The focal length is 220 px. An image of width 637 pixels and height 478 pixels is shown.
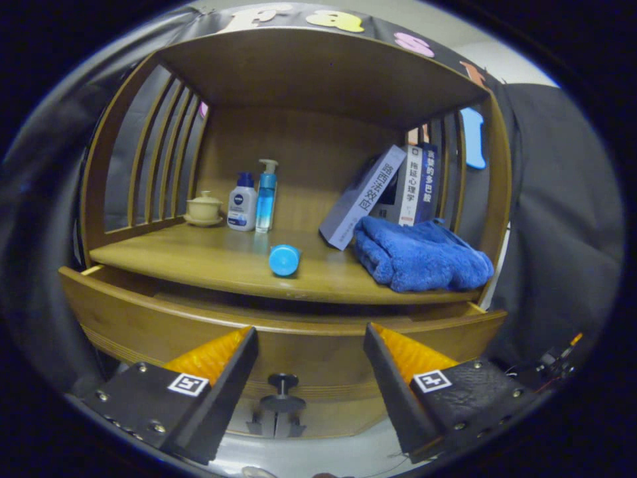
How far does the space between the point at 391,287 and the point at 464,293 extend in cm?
11.5

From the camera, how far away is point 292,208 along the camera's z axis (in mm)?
553

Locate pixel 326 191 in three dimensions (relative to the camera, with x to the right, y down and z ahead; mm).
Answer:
(20, -142, 554)

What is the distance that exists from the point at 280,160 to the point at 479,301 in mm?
545

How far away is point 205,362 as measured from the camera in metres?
0.083

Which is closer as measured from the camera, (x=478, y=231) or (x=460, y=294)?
(x=460, y=294)

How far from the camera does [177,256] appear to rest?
0.233 metres

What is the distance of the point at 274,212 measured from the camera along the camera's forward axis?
1.806 ft

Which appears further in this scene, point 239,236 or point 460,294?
point 239,236

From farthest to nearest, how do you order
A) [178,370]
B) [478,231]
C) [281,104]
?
[478,231] > [281,104] > [178,370]

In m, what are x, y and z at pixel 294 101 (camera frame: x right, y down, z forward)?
(-0.057, -0.394, 0.434)

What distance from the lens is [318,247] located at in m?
0.392

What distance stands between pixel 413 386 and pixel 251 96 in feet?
2.027

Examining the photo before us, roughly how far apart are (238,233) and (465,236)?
0.748 metres

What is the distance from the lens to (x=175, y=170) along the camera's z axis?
37.9 cm

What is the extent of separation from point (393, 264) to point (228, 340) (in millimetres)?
182

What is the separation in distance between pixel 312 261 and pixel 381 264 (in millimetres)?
106

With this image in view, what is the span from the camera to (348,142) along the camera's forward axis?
528 mm

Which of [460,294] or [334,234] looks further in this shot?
[334,234]

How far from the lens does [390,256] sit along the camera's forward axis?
23.7cm

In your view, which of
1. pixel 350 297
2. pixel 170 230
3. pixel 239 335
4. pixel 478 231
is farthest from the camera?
pixel 478 231

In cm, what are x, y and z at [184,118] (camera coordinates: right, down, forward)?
(-28.1, -29.9, 32.5)

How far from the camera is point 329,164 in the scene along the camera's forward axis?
21.14 inches
